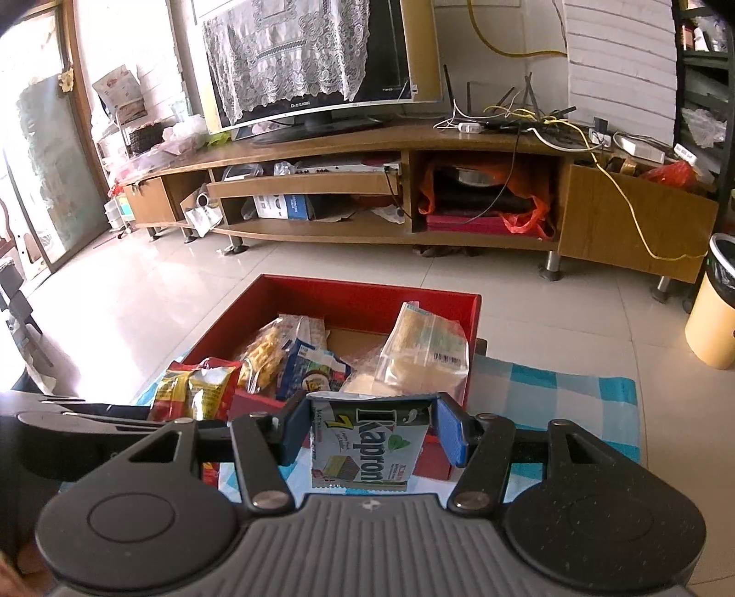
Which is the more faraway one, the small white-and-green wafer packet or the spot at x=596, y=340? the spot at x=596, y=340
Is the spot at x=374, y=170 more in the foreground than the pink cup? I can't find the pink cup in this picture.
